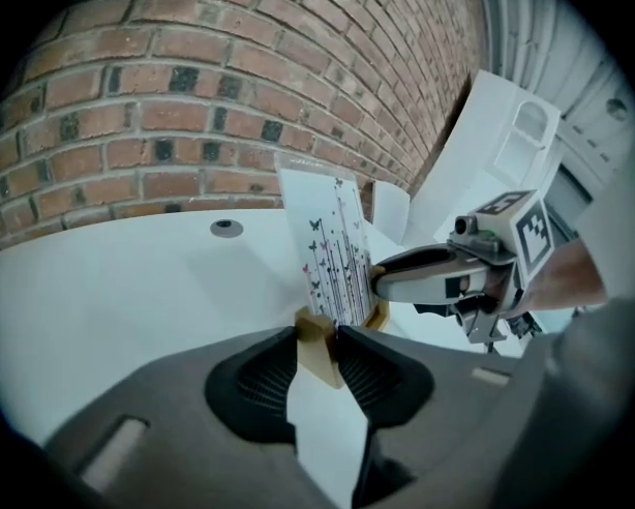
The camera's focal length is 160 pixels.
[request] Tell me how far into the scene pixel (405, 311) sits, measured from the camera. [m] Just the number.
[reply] 0.271
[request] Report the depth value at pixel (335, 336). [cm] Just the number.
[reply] 9.9
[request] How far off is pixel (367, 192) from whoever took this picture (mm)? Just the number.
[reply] 637
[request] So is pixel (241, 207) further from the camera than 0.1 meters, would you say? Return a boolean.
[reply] true
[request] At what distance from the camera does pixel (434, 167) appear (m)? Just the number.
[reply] 0.732
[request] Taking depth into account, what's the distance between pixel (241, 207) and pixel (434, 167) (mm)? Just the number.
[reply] 1046
